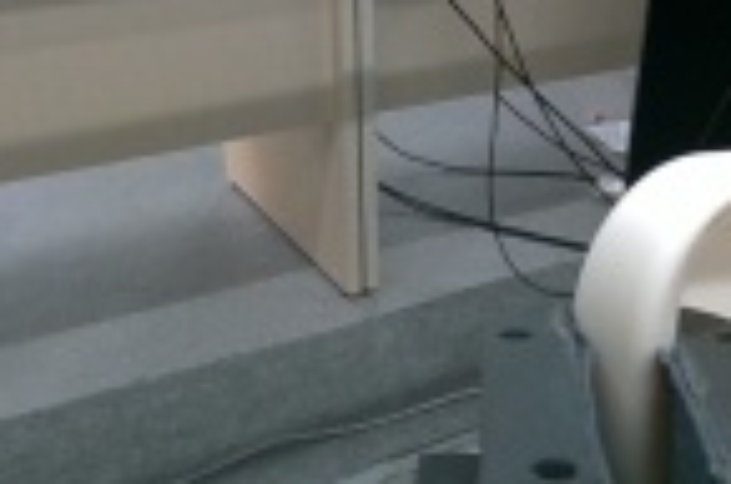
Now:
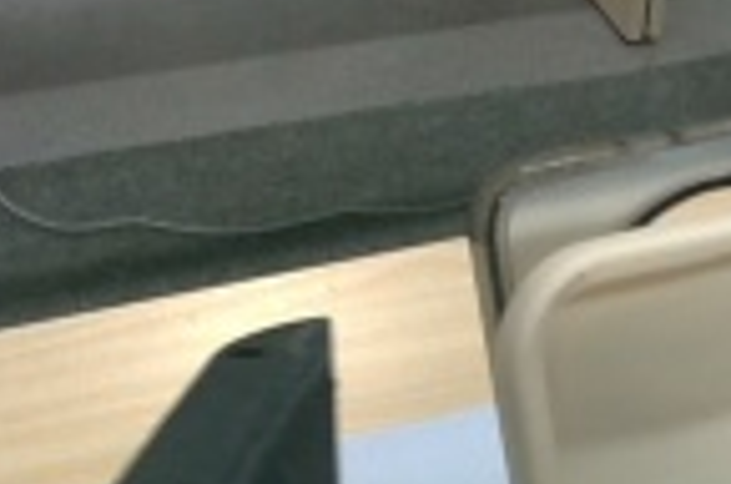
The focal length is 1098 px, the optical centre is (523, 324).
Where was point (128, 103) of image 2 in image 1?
out of view
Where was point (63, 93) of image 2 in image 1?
out of view
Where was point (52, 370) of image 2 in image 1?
out of view
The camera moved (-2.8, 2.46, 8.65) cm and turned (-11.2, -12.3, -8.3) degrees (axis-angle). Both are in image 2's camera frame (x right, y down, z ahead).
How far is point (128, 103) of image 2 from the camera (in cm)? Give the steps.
In image 1: out of view, so can't triangulate
Depth by eye ≈ 163.2 cm
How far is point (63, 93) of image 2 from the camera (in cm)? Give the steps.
In image 1: out of view, so can't triangulate
Depth by eye ≈ 165.1 cm
